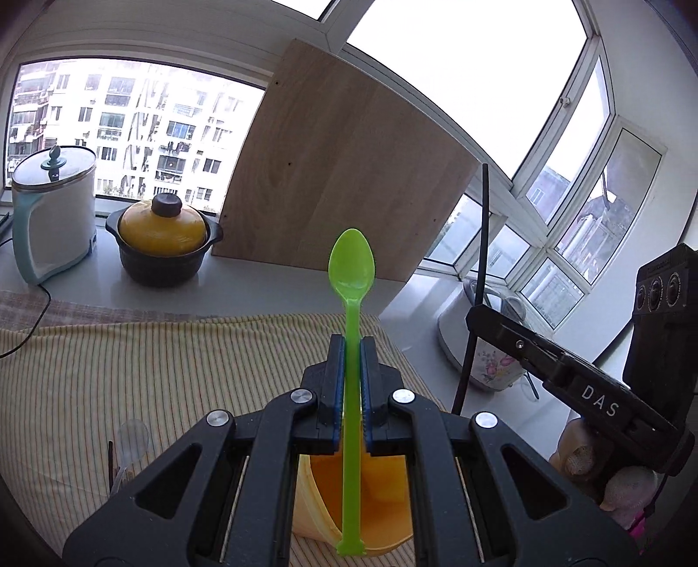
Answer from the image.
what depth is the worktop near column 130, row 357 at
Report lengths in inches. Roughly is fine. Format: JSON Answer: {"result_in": 9}
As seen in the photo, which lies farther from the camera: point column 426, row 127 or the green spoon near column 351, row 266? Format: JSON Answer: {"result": "point column 426, row 127"}
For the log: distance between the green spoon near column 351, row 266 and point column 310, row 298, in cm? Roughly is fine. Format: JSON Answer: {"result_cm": 39}
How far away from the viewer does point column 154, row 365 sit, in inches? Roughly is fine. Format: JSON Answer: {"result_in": 10}
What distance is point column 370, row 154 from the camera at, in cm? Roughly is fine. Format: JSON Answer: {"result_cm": 48}
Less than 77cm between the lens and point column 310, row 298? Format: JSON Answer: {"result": true}
